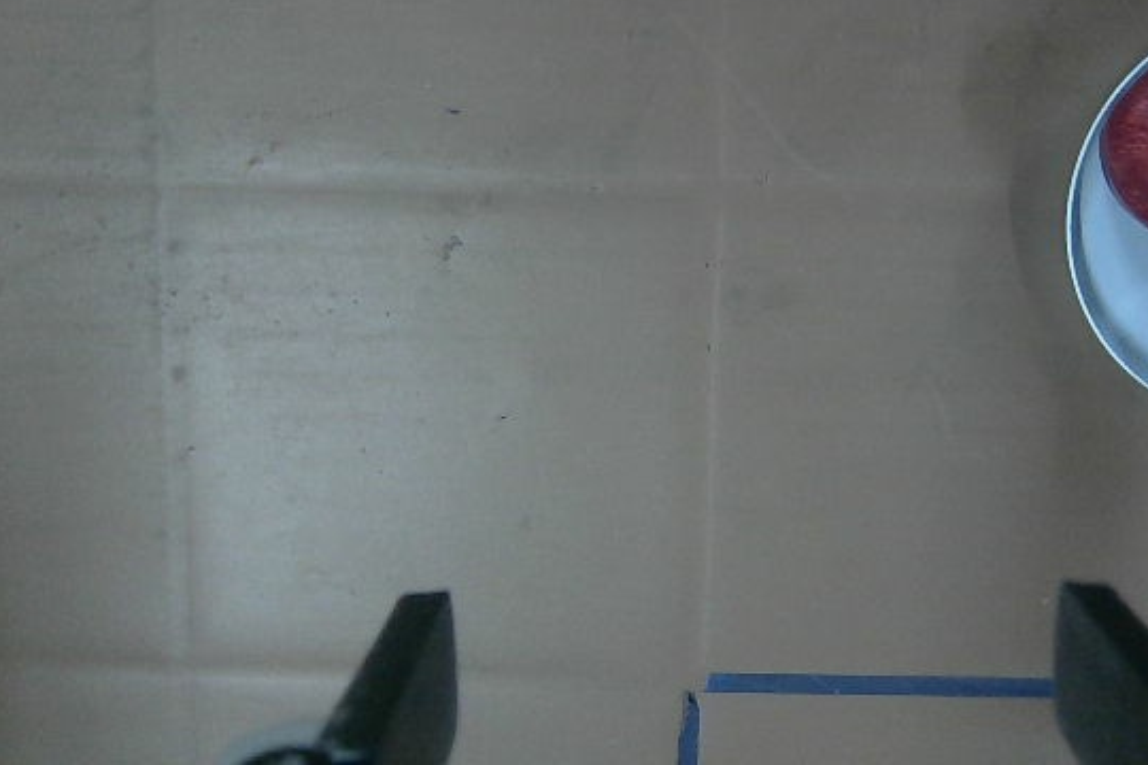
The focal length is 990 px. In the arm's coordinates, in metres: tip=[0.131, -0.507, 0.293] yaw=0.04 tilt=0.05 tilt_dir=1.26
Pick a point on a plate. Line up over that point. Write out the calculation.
Plate: at (1127, 270)
Where the gripper would land: (697, 349)
Error right in the picture ~ 0.193 m
Error up in the picture ~ 0.032 m
Picture right, in the arm's axes = (cos(yaw), sin(yaw)) = (cos(0.04), sin(0.04)) = (0.999, 0.040)
Picture up, in the arm's axes = (-sin(yaw), cos(yaw)) = (-0.040, 0.999)
Move = error right * picture right + error up * picture up = 0.193 * (0.999, 0.040) + 0.032 * (-0.040, 0.999) = (0.192, 0.040) m
New position = tip + move = (0.131, -0.507) + (0.192, 0.040) = (0.323, -0.467) m
Length of the move = sqrt(0.192**2 + 0.040**2) = 0.196 m
Lined up before moving (within 0.02 m)? 0.196 >= 0.02, so no
